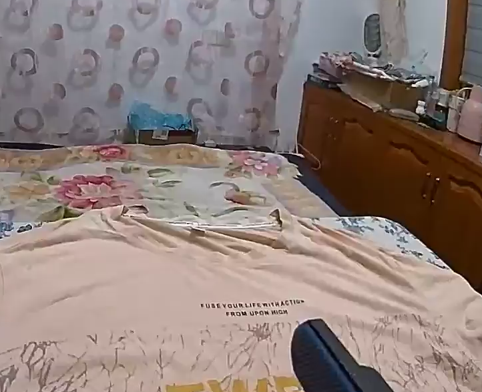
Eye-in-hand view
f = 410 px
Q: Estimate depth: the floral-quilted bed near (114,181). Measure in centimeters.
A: ~123.2 cm.
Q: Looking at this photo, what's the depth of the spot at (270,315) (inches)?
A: ~14.3 in.
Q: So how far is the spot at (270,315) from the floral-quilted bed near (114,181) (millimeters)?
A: ~977 mm.
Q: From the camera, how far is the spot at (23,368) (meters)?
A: ~0.244 m.
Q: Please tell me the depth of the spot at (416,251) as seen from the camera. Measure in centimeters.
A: ~53.3 cm.
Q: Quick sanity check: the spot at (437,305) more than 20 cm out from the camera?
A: Yep.
